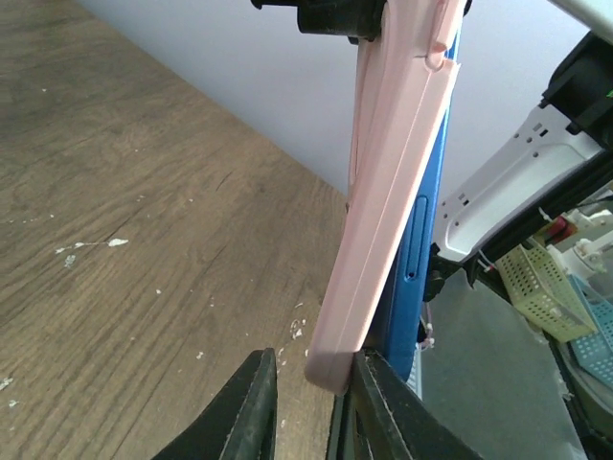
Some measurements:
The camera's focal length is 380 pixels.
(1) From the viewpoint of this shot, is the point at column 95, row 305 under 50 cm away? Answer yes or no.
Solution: yes
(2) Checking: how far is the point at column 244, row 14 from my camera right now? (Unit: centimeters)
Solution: 68.0
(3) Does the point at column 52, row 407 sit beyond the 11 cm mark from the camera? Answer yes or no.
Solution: yes
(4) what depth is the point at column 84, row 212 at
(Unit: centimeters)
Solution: 39.3
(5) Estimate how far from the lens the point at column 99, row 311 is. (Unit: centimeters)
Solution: 33.4
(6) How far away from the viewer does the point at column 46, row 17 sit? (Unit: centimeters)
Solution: 58.6
